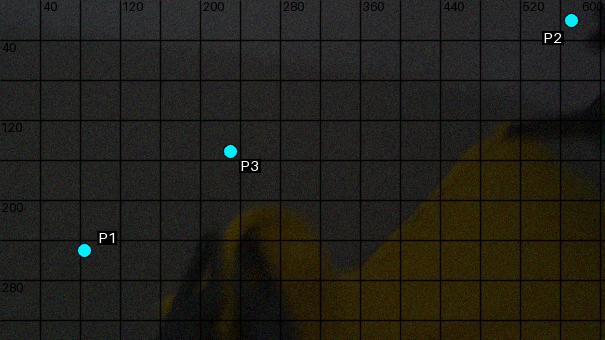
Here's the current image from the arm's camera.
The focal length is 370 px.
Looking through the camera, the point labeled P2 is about 68cm away.
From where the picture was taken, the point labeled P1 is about 16cm away.
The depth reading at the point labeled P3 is 25cm.
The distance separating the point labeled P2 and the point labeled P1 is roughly 80cm.
